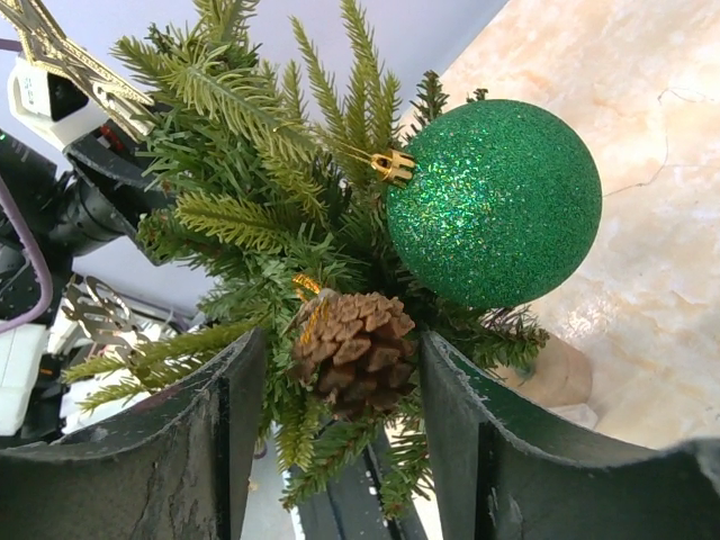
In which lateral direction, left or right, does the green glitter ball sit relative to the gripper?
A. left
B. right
B
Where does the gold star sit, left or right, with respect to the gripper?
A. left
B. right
A
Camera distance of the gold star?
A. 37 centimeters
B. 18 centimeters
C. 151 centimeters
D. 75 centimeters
B
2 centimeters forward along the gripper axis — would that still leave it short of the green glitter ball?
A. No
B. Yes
B
